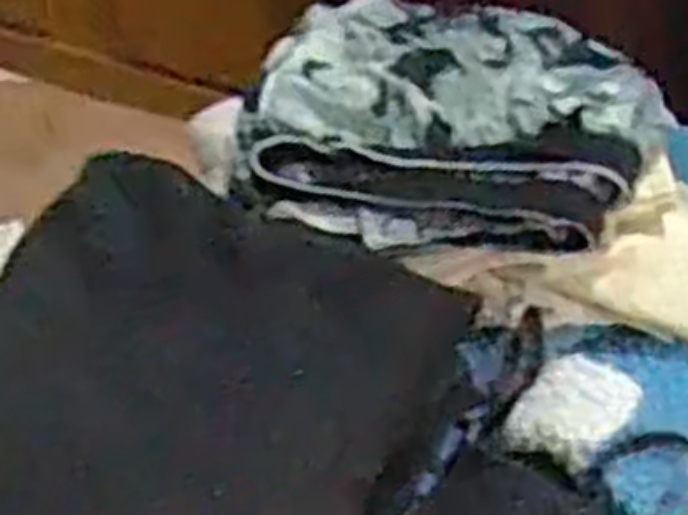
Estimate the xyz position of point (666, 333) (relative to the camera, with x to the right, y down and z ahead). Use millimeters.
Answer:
(139, 33, 581)

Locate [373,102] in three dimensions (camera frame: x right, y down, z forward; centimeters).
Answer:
(1.4, -7.0, 61.1)

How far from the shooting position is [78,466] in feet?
1.64

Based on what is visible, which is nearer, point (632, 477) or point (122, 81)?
point (632, 477)

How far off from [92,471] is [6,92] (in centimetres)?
53.4

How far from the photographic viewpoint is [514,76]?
2.015ft

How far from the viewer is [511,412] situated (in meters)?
0.54

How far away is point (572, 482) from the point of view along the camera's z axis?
0.53 meters

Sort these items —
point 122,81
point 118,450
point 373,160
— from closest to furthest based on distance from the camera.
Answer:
point 118,450 < point 373,160 < point 122,81

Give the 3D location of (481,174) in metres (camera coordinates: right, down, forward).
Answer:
(0.056, -0.034, 0.548)

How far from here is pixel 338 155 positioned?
0.57m

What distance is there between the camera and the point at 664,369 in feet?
1.89

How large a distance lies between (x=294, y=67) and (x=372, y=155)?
10.0cm

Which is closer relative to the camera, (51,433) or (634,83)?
(51,433)

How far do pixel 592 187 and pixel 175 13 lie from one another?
4.866 feet

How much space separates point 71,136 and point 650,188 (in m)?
0.51

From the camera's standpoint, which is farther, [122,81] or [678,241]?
[122,81]

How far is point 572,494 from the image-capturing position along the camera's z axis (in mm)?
526

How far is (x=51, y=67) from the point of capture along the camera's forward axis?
7.120 ft

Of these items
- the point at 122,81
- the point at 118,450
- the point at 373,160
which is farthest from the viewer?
the point at 122,81

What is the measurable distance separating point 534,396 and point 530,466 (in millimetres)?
34

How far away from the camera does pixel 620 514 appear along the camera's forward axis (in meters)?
0.53

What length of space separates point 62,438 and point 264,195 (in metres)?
0.14
